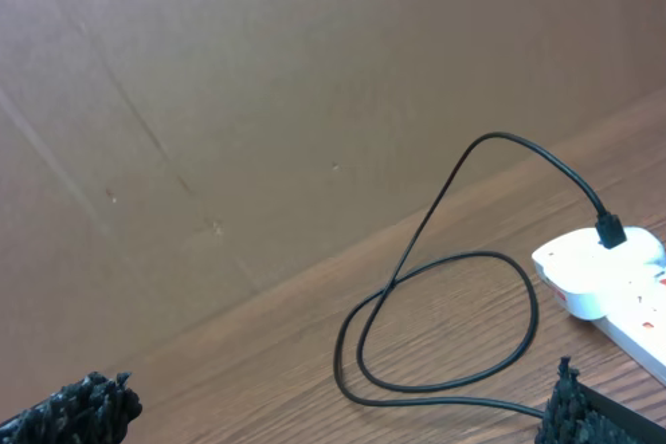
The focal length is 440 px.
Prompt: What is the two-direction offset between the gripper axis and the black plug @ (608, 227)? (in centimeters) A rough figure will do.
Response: The gripper should go 17cm to the right and 4cm down.

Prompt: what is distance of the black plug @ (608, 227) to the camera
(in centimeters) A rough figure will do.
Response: 28cm or so.

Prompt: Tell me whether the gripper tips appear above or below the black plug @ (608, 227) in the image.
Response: In the image, the gripper tips are below the black plug @ (608, 227).

